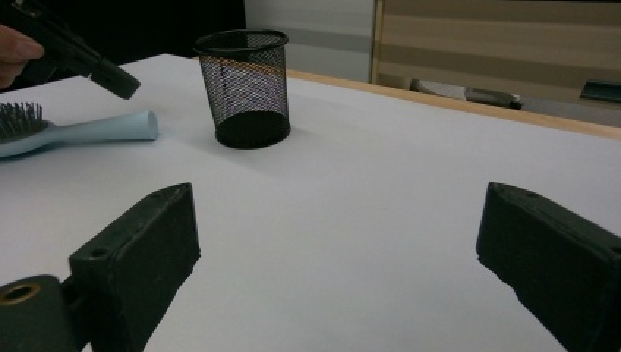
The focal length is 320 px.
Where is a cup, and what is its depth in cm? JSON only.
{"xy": [240, 53], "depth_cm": 26.9}
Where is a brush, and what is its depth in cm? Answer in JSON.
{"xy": [28, 132], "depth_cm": 31.9}
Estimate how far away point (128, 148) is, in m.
0.33
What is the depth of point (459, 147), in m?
0.32
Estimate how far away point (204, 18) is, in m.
1.47
